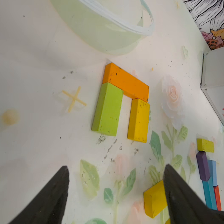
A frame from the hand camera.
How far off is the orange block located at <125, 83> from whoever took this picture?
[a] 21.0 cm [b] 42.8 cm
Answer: a
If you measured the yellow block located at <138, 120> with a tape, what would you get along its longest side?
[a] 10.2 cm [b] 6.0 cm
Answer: b
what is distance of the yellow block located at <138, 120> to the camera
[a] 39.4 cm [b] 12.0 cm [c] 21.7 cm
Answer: c
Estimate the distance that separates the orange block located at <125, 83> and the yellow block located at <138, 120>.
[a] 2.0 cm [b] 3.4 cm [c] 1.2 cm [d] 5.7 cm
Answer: d
